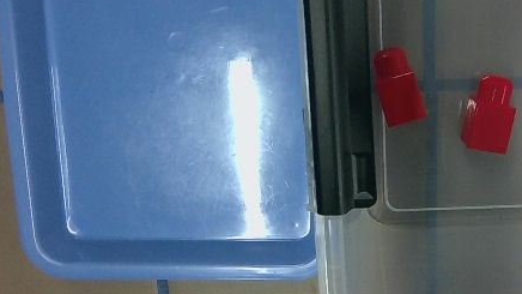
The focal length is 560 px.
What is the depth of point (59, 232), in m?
0.47
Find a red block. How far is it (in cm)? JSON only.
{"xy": [489, 121], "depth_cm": 42.0}
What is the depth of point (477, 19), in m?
0.45
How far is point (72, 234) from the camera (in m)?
0.48
